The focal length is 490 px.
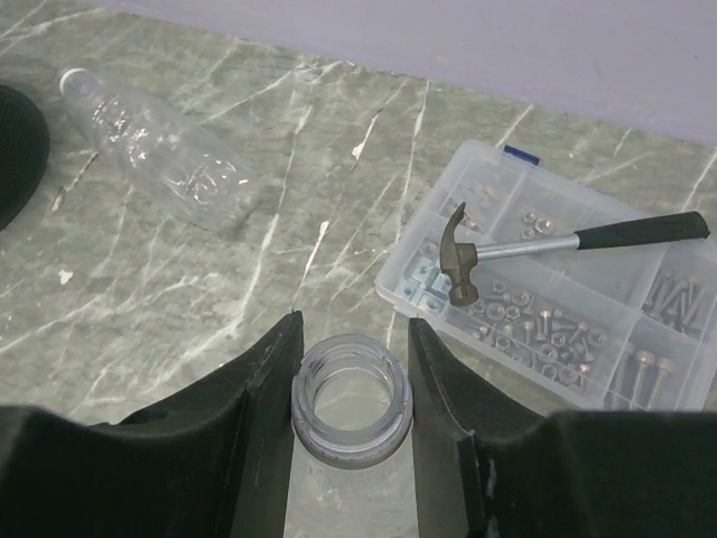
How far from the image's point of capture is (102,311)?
0.371 m

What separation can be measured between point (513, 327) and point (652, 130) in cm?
22.5

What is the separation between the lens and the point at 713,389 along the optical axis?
0.308 meters

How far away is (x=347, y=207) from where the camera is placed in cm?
38.5

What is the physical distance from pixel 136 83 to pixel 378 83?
8.99 inches

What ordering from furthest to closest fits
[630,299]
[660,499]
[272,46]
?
[272,46] > [630,299] > [660,499]

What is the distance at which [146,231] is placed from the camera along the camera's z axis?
395 mm

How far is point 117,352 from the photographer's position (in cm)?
35.7

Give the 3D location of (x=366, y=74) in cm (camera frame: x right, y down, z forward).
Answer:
(0.8, -17.6, 43.8)

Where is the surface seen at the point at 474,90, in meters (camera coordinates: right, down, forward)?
(0.101, -0.156, 0.419)

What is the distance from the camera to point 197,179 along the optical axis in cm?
36.3

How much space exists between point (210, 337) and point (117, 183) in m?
0.169

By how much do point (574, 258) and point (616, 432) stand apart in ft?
0.978

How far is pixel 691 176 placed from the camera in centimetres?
36.8

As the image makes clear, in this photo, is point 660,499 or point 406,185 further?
point 406,185

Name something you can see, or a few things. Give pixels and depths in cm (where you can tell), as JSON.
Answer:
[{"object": "hammer", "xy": [520, 249], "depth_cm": 29.9}, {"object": "clear bottle", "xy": [353, 402]}]

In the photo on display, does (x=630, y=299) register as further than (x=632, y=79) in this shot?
No

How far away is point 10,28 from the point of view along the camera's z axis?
19.96 inches
